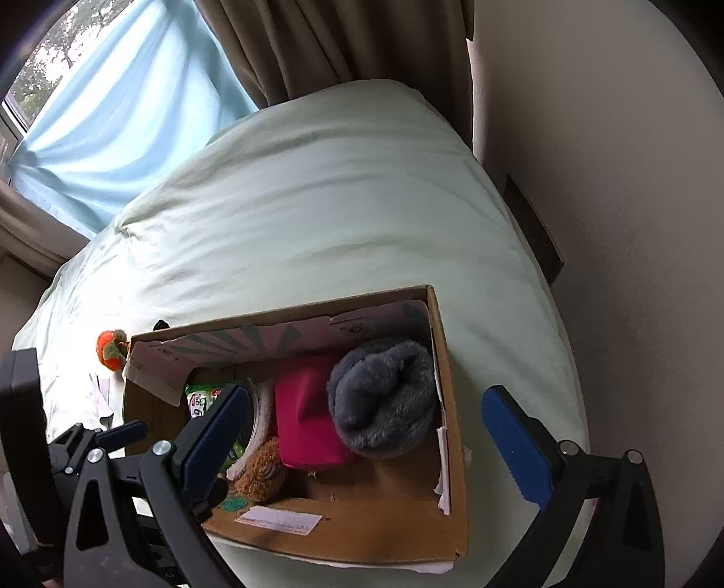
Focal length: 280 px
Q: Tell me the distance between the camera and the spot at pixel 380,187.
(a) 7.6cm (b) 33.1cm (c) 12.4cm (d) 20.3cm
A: (b) 33.1cm
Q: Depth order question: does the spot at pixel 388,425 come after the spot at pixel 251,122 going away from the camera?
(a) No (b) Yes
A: (a) No
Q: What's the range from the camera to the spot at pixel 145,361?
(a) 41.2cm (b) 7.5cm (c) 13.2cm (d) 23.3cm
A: (d) 23.3cm
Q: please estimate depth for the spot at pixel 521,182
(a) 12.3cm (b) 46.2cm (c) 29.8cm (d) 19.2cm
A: (b) 46.2cm
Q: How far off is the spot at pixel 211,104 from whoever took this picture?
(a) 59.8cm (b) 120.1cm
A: (a) 59.8cm
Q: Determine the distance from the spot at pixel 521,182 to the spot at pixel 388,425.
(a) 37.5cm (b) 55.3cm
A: (b) 55.3cm
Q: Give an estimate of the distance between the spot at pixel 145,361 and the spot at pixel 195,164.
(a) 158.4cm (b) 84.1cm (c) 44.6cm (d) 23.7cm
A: (c) 44.6cm
